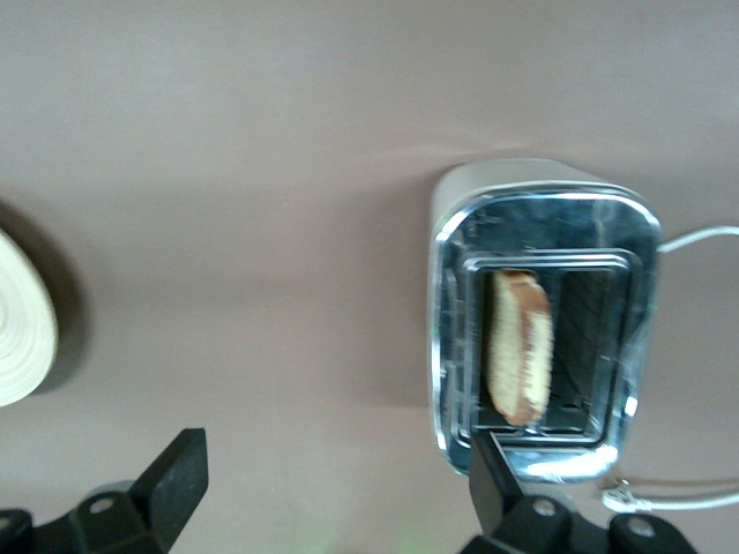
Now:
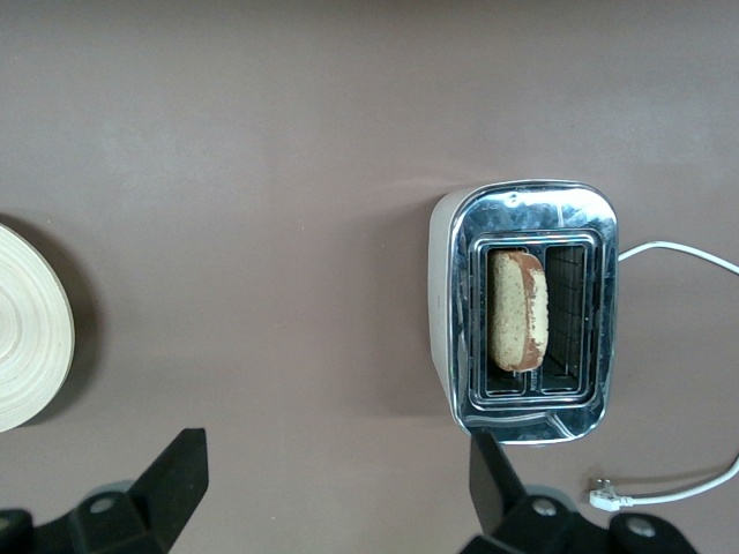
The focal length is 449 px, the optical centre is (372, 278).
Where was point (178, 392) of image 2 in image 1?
[168, 371]
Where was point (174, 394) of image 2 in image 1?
[165, 372]
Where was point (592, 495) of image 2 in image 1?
[606, 495]
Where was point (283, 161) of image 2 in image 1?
[258, 124]
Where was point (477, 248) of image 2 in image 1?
[469, 269]
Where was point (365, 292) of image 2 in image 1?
[358, 277]
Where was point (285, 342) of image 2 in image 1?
[273, 327]
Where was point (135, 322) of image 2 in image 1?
[117, 301]
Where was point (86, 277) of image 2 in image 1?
[61, 254]
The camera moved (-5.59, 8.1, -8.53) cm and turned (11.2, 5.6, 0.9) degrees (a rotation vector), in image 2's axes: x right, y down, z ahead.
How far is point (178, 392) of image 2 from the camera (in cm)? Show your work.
Same point in image 1: (168, 371)
Lens distortion: small
Without the rotation = (168, 371) rotated by (-11.2, -5.6, -0.9) degrees = (99, 480)
Shift in y = 480 - 392 = 88 px
Pixels from centre = 480 - 278 = 202 px
Depth = (focal length · move down - pixels from centre · move ahead) / shift = (449 · 8.1 - 202 · (-8.53)) / 88 = (3636.9 - (-1723.06)) / 88 = 5359.96 / 88 = 60.9 cm
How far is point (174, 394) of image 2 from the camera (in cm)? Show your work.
Same point in image 1: (165, 372)
Lens distortion: small
Without the rotation = (165, 372) rotated by (-11.2, -5.6, -0.9) degrees = (95, 481)
Shift in y = 481 - 394 = 87 px
Pixels from centre = 481 - 278 = 203 px
Depth = (focal length · move down - pixels from centre · move ahead) / shift = (449 · 8.1 - 203 · (-8.53)) / 87 = (3636.9 - (-1731.59)) / 87 = 5368.49 / 87 = 61.7 cm
